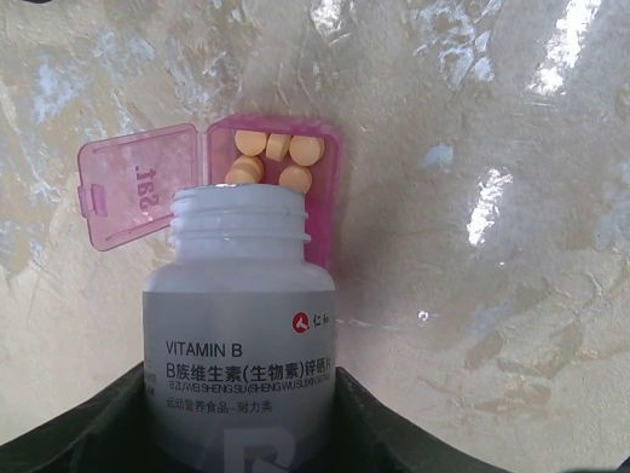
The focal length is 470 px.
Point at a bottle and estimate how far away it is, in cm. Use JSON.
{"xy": [240, 313], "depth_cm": 10.1}
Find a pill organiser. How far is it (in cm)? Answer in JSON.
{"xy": [132, 174], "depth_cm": 12.0}
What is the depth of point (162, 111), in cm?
15.6
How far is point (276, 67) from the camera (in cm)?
14.0
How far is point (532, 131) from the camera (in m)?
0.13
